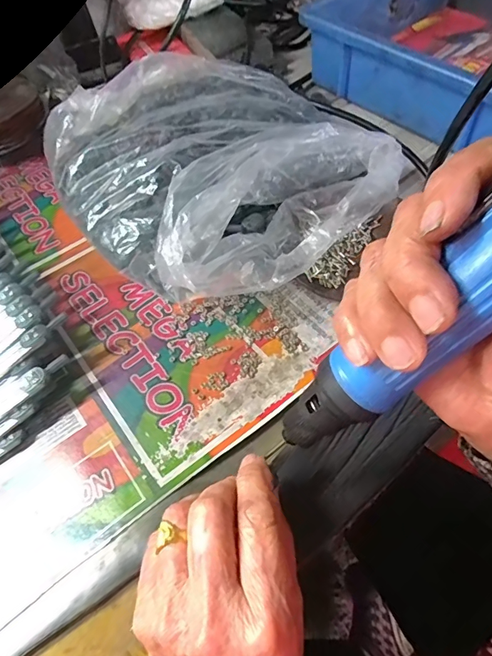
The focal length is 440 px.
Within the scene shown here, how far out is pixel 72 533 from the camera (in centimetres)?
25.2

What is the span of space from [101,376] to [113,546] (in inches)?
4.53

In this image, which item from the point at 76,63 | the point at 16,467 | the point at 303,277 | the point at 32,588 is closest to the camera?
the point at 32,588

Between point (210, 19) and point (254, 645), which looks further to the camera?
point (210, 19)

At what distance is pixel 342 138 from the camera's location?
378 millimetres

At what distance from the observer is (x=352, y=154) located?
15.12 inches

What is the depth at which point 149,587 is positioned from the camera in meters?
0.191

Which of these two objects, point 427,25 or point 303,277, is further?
point 427,25

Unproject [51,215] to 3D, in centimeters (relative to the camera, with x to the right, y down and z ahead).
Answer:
(-18.4, -10.6, 41.1)

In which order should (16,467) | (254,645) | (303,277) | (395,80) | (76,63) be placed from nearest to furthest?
(254,645) → (16,467) → (303,277) → (395,80) → (76,63)

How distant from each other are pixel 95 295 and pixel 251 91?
0.240m

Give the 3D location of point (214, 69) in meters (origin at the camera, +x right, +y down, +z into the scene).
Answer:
(-0.029, -0.238, 0.401)

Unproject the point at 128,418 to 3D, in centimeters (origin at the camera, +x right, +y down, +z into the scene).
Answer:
(-7.9, 6.1, 29.2)

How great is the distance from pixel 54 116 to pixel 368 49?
300mm

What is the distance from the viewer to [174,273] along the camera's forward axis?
293 millimetres

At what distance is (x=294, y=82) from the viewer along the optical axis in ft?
1.764

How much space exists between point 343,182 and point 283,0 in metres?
0.435

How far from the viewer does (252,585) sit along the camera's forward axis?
17.5cm

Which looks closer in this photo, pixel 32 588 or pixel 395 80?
pixel 32 588

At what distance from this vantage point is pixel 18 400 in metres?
0.282

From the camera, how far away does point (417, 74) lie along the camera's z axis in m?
0.398

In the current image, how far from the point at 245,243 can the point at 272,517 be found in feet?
0.637

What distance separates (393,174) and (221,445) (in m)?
0.262
